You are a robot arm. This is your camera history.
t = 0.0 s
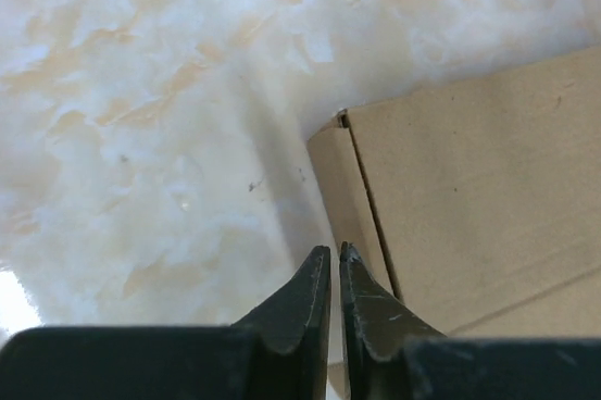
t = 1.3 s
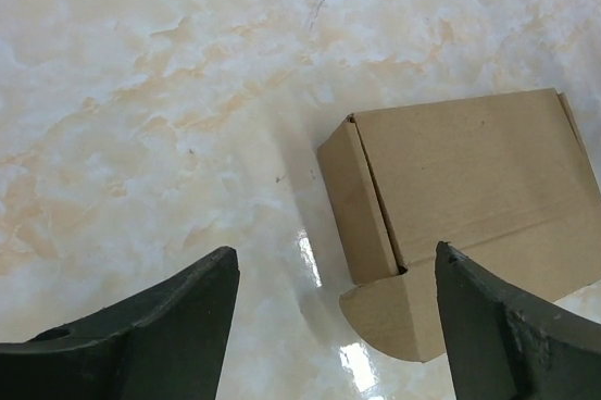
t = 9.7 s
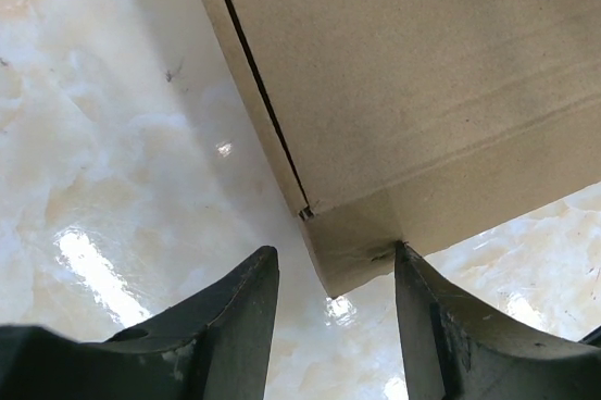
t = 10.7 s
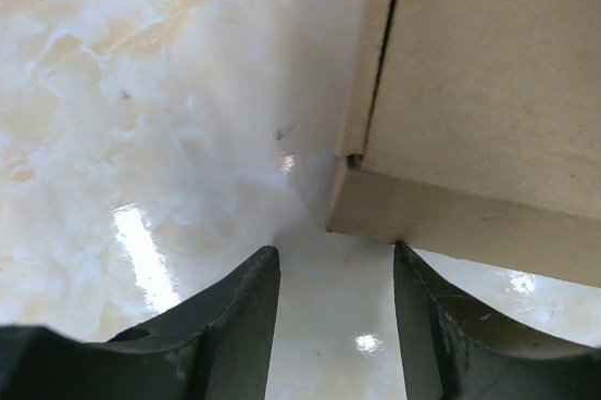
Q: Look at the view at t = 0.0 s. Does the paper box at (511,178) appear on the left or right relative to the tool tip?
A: right
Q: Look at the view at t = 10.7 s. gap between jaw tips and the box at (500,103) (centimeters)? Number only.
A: 7.7
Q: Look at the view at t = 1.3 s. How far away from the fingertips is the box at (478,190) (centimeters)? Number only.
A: 13.8
